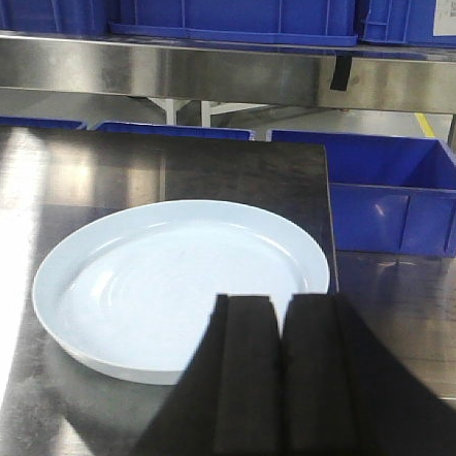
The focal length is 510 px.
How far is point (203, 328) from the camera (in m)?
0.318
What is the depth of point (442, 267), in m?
1.105
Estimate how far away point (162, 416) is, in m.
0.080
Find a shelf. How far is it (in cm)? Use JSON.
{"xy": [204, 70], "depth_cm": 58.8}
